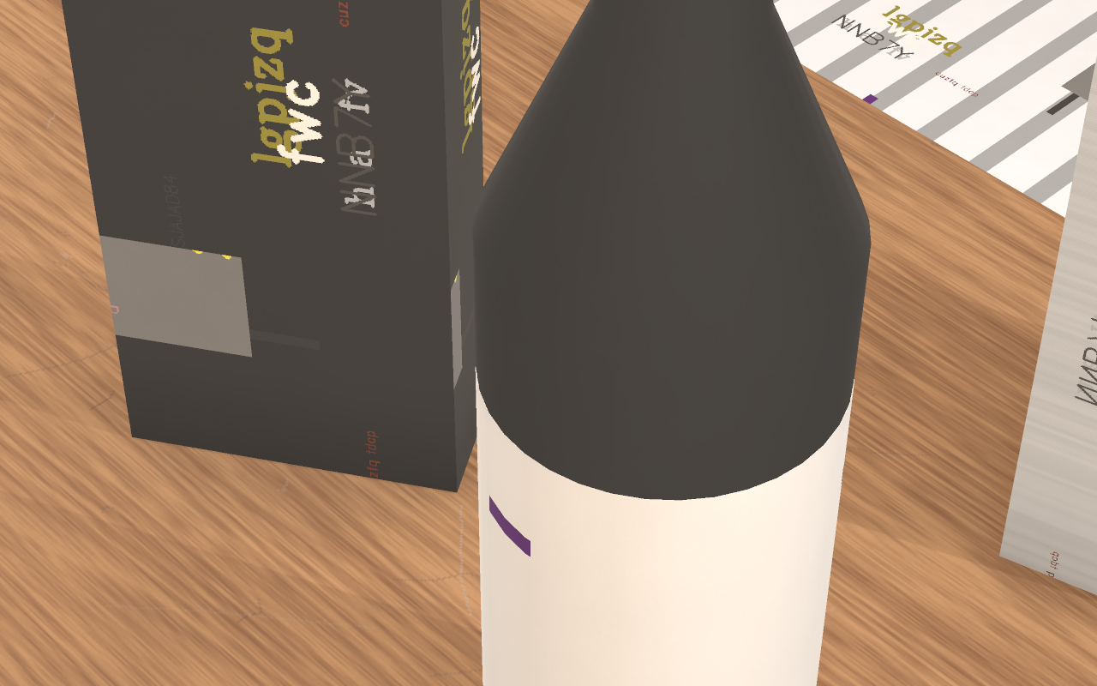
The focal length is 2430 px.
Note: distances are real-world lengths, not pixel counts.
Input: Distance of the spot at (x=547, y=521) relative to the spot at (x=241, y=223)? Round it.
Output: Straight line: 17 centimetres.
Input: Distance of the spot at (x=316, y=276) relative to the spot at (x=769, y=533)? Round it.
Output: Straight line: 19 centimetres.
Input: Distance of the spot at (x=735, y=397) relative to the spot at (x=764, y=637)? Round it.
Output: Straight line: 7 centimetres.
